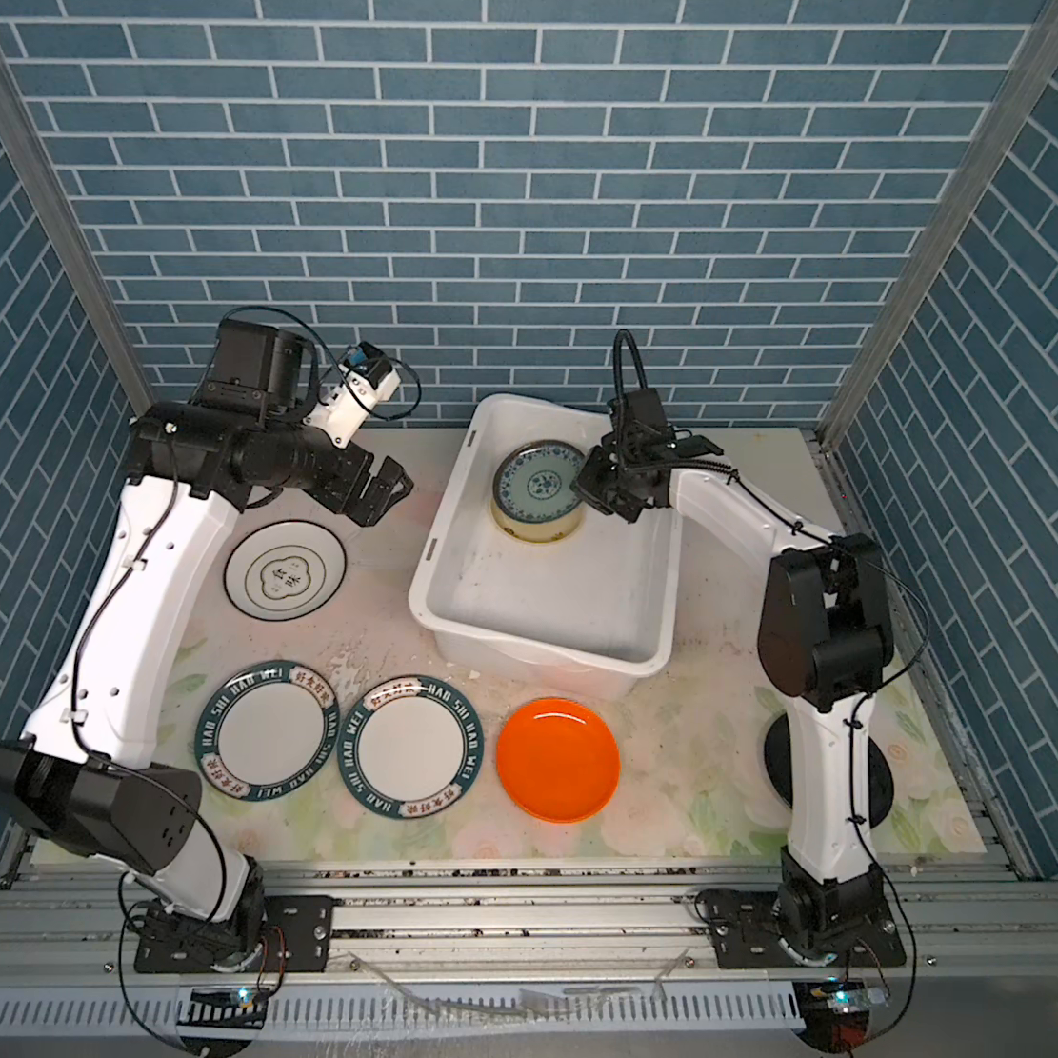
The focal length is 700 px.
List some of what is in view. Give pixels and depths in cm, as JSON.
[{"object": "orange plate", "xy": [557, 757], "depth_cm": 87.0}, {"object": "aluminium base rail", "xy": [420, 950], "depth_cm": 74.2}, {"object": "white plastic bin", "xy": [578, 618], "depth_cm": 100.4}, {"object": "white plate thin dark rim", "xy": [288, 568], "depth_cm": 104.8}]
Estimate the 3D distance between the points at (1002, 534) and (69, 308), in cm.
127.6
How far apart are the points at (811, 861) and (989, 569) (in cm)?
49.2
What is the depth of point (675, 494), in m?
0.74
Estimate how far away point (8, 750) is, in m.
0.41
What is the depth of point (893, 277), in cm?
104.5
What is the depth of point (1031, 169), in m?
0.83
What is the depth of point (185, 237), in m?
0.99
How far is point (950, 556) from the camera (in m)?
0.97
